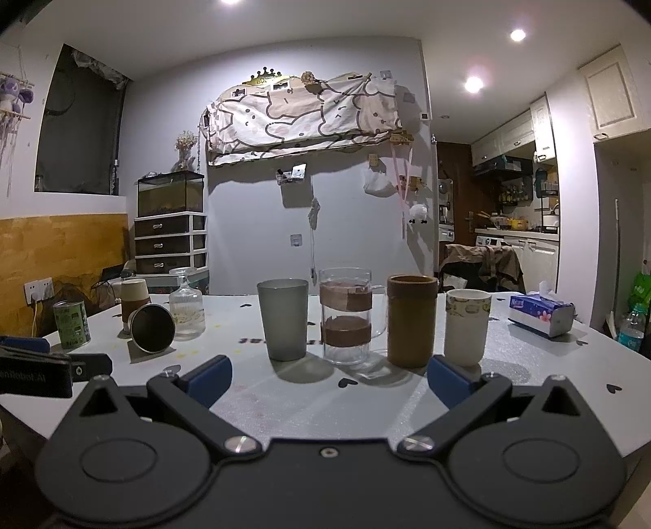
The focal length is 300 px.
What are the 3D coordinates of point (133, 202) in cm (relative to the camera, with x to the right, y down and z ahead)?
(-113.0, -45.8, 140.9)

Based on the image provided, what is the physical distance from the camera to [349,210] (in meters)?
1.365

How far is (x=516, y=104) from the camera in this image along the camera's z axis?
1774mm

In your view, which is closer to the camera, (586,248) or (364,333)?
(364,333)

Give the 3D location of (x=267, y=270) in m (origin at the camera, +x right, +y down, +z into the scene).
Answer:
(-0.313, -0.057, 1.437)

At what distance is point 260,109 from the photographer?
127.6 cm

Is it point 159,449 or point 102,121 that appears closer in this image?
point 159,449

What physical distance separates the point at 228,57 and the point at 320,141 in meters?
0.779

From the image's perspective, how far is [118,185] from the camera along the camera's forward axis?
1390 mm

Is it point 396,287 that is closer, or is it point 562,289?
point 396,287

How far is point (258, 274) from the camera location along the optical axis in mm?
1442

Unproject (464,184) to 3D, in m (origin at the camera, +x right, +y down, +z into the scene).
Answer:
(1.561, -1.157, 3.201)

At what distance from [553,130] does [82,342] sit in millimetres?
2569

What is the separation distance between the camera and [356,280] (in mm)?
403

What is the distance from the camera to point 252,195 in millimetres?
1378

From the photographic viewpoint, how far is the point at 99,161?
121.4 cm

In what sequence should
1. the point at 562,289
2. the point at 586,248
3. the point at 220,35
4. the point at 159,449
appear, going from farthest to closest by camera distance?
1. the point at 562,289
2. the point at 586,248
3. the point at 220,35
4. the point at 159,449

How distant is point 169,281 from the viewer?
3.862ft

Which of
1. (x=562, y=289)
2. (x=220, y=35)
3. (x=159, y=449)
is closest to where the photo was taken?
(x=159, y=449)

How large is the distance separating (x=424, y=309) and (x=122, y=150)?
1.877 m

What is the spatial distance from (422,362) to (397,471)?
0.367 m

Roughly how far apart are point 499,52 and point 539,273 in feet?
5.151

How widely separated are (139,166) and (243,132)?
0.676 metres
